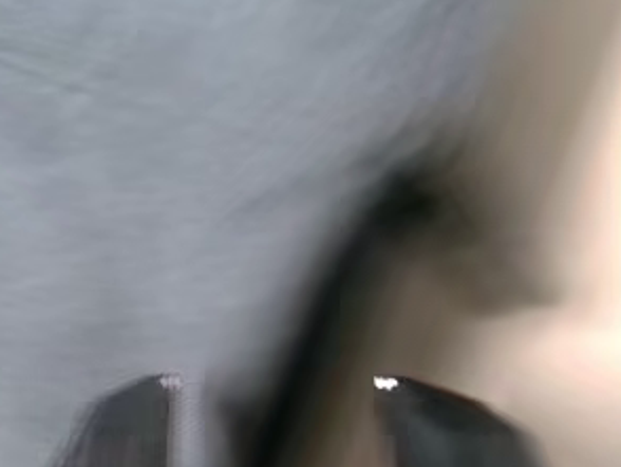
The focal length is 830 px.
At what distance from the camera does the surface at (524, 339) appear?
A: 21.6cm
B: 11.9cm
B
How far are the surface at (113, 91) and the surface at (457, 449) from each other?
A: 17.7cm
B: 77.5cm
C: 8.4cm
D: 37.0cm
C
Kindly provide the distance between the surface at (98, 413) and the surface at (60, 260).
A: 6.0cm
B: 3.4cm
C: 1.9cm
A
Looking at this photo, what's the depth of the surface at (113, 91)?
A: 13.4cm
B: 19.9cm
A
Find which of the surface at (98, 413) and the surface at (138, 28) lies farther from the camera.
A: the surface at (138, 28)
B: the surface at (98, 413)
A
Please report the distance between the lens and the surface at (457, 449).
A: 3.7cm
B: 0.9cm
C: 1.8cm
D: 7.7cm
D
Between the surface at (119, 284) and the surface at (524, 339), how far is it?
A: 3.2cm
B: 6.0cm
B
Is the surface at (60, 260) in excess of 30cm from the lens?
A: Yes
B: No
B
